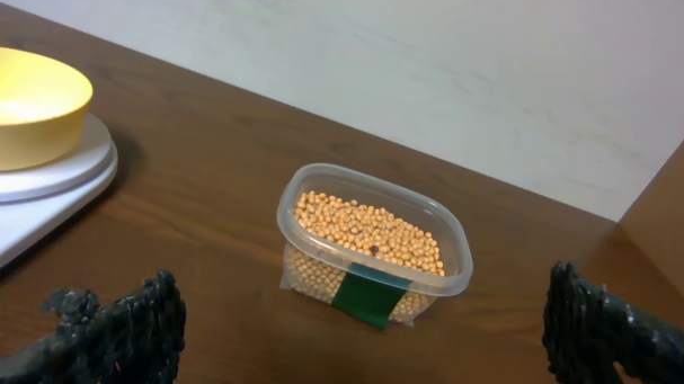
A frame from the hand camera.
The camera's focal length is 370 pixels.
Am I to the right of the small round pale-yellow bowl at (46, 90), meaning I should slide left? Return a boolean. true
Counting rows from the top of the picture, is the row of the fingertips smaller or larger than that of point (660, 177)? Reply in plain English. The row number is larger for the fingertips.
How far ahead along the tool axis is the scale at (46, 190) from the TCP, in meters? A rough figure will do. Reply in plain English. Moving straight along its axis, the tool tip reaches the level of the scale at (46, 190) after 0.16 meters.
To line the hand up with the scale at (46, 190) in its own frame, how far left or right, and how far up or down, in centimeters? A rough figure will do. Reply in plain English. In gripper coordinates, pointing the fingers straight at the scale at (46, 190) calls for a shift of 22 centimeters to the left and 4 centimeters down.
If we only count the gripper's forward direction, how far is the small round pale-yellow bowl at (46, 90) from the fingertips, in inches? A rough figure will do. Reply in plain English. In the gripper's forward direction, the gap from the tips to the small round pale-yellow bowl at (46, 90) measures 9 inches.
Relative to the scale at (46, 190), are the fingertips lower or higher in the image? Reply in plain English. The fingertips are lower in the image.
